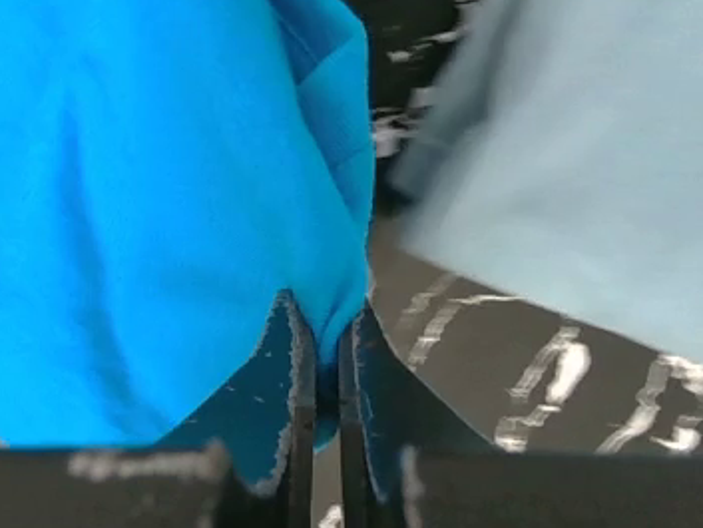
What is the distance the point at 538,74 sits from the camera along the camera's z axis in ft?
0.781

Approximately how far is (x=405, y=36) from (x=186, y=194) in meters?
0.120

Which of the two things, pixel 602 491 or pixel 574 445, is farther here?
pixel 574 445

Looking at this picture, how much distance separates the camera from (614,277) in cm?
26.2

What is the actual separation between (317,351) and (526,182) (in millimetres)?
151

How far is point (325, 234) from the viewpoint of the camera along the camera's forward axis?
149 millimetres

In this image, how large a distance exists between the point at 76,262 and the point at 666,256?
18.8cm

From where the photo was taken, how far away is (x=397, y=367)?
0.347ft

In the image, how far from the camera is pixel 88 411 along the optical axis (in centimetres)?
23.5

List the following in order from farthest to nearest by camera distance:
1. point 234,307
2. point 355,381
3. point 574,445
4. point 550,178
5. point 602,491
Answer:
point 574,445 → point 550,178 → point 234,307 → point 355,381 → point 602,491

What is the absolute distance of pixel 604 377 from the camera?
0.332 m

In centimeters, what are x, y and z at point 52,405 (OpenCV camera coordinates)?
(-9.2, 4.3, 24.1)

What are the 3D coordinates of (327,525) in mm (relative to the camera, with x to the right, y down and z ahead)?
(-3, 31, 97)

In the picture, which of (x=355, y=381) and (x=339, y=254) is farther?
(x=339, y=254)

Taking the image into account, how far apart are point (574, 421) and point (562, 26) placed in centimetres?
17.4

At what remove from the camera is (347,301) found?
0.138 metres

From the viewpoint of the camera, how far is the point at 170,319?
0.659 feet

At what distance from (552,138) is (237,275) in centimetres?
11.9

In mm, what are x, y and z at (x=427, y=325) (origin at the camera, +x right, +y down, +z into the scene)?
(29, 24, 308)

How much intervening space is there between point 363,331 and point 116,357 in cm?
12.7

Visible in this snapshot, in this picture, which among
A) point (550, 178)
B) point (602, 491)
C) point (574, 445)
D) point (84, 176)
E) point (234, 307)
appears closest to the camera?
point (602, 491)

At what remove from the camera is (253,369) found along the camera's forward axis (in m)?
0.104

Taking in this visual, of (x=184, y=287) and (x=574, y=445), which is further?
(x=574, y=445)
